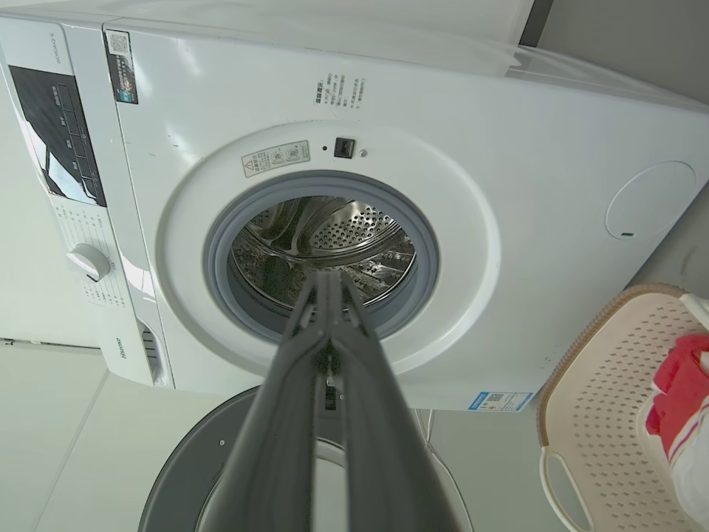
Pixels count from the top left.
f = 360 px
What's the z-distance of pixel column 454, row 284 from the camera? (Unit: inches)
22.2 in

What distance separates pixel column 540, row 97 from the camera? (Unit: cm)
38.7 cm

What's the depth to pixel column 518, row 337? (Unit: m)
0.632 m

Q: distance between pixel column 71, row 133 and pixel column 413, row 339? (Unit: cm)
56.6 cm

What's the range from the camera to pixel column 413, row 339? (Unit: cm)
64.4 cm

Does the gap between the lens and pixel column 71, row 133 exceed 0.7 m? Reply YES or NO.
NO

